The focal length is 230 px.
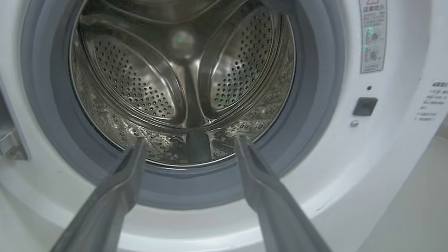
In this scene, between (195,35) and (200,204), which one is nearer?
(200,204)

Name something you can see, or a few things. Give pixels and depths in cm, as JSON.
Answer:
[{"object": "porthole", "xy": [182, 85], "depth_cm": 63.0}]

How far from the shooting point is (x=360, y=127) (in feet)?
0.974

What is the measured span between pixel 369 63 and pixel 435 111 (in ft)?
0.338

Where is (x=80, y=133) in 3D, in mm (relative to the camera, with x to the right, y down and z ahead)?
(-187, 10, 274)

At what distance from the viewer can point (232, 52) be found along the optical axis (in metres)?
0.618

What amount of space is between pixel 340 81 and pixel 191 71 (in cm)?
42.6

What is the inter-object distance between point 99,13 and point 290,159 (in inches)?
21.59

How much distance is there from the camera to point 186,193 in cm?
32.3

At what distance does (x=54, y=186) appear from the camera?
275mm

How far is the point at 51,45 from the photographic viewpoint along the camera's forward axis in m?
0.198

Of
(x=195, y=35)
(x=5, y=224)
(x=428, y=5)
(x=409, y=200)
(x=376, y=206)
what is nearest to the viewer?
(x=428, y=5)

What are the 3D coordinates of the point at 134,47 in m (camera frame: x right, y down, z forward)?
(-0.233, -0.204, 0.564)

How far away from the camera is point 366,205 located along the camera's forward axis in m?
0.347

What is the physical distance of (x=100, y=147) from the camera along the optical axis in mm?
318

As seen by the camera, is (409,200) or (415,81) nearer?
(415,81)

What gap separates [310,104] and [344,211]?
18.3cm

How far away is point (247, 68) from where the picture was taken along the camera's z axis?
0.649 metres
